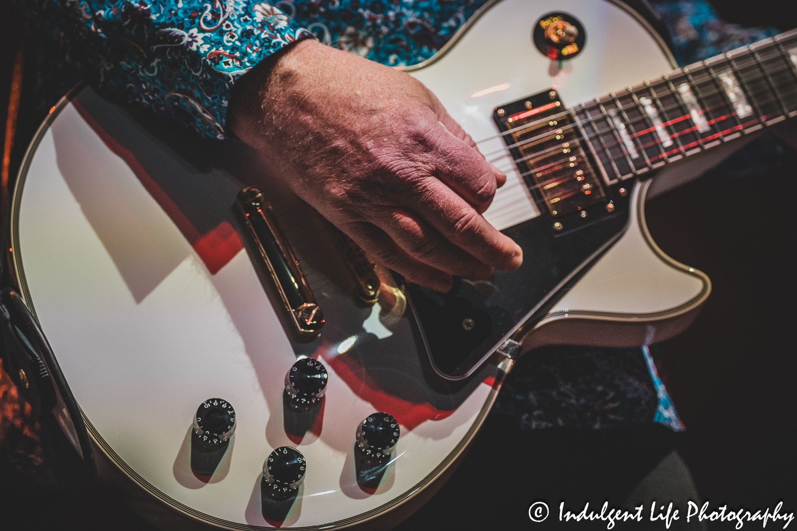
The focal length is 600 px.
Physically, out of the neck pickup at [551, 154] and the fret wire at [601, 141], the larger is the neck pickup.
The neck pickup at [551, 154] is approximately 4.7 centimetres in width.
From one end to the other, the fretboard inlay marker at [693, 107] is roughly 3.8 centimetres.
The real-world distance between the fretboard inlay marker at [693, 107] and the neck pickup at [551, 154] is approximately 11.3 centimetres.
